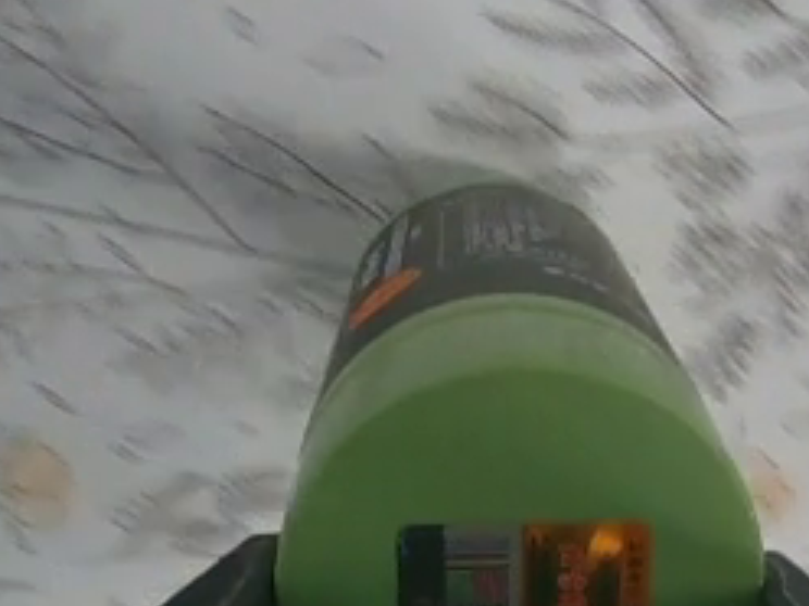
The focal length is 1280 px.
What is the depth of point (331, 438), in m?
0.124
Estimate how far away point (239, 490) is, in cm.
24.2
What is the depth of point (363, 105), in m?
0.223
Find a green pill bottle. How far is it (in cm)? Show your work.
Position in the image: (517, 562)
Opposite edges: (306, 446), (760, 551)
Apparent size = √((760 - 306)² + (551 - 446)²) = 466 px
True size ≈ 4.6 cm
Distance = focal length × true size / apparent size = 1280 × 4.6 / 466 = 12.6 cm
